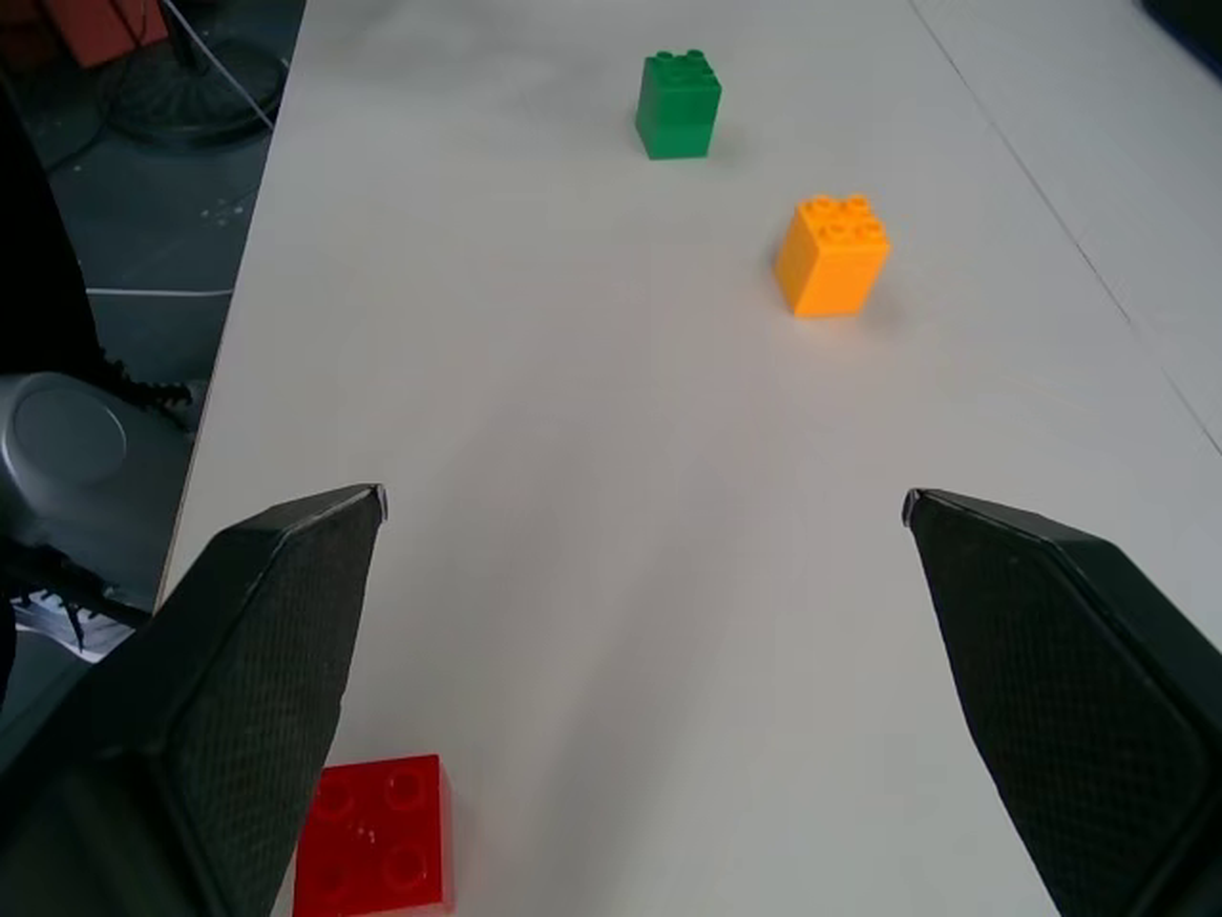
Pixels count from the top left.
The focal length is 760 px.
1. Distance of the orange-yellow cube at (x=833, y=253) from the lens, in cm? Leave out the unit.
29.0
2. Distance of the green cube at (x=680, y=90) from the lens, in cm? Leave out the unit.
35.8
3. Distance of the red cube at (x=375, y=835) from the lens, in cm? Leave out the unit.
16.4
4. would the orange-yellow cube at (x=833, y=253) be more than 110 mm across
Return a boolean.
False
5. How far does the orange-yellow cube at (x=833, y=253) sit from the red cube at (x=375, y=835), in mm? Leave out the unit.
247
